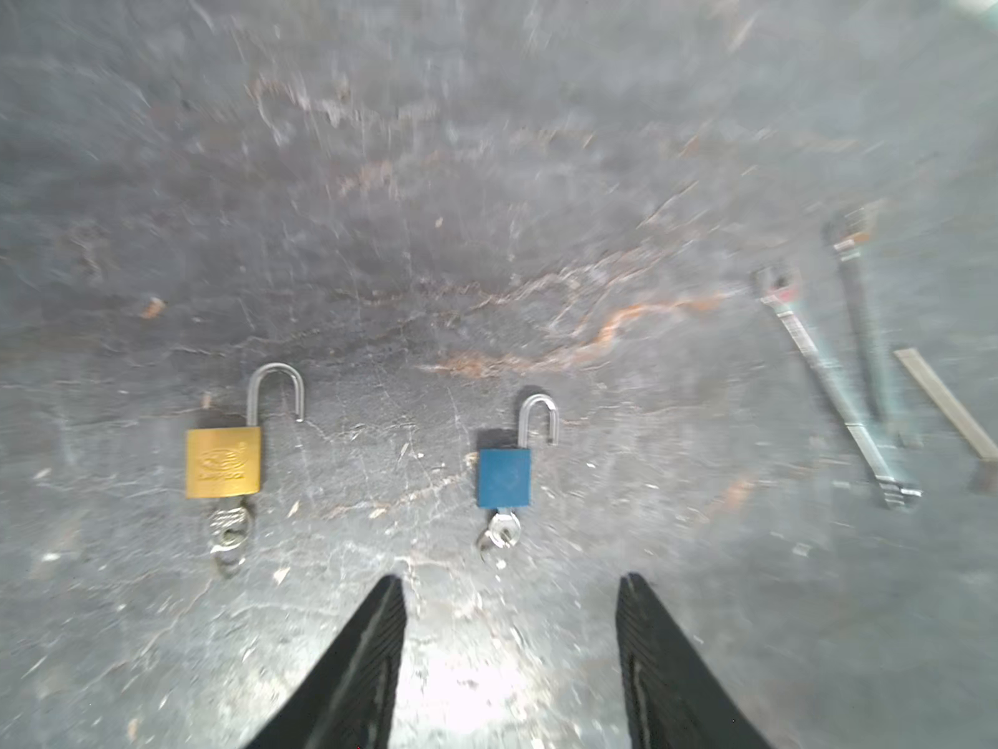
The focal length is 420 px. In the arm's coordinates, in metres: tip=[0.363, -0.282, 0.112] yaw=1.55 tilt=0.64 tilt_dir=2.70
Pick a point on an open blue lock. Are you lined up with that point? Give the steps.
Open blue lock: at (503, 478)
Going straight down, the gripper lands at: (438, 506)
Gap right in the image ≈ 0.029 m
Gap up in the image ≈ 0.012 m
Image right, in the arm's axes = (cos(yaw), sin(yaw)) = (cos(1.55), sin(1.55)) = (0.021, 1.000)
Image up, in the arm's axes = (-sin(yaw), cos(yaw)) = (-1.000, 0.021)
Move = gap right × image right + gap up × image up = 0.029 × (0.021, 1.000) + 0.012 × (-1.000, 0.021) = (-0.011, 0.029) m
Goal = tip + move = (0.363, -0.282) + (-0.011, 0.029) = (0.352, -0.253) m
Length of the move = √((-0.011)² + 0.029²) = 0.031 m
Lined up (within 0.02 m)? 0.031 ≥ 0.02, so no
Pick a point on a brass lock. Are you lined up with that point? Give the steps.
Brass lock: at (224, 464)
Going straight down, the gripper lands at: (438, 506)
Gap right in the image ≈ -0.082 m
Gap up in the image ≈ 0.021 m
Image right, in the arm's axes = (cos(yaw), sin(yaw)) = (cos(1.55), sin(1.55)) = (0.021, 1.000)
Image up, in the arm's axes = (-sin(yaw), cos(yaw)) = (-1.000, 0.021)
Move = gap right × image right + gap up × image up = -0.082 × (0.021, 1.000) + 0.021 × (-1.000, 0.021) = (-0.023, -0.082) m
Goal = tip + move = (0.363, -0.282) + (-0.023, -0.082) = (0.340, -0.364) m
Length of the move = √((-0.023)² + (-0.082)²) = 0.085 m
Lined up (within 0.02 m)? 0.085 ≥ 0.02, so no
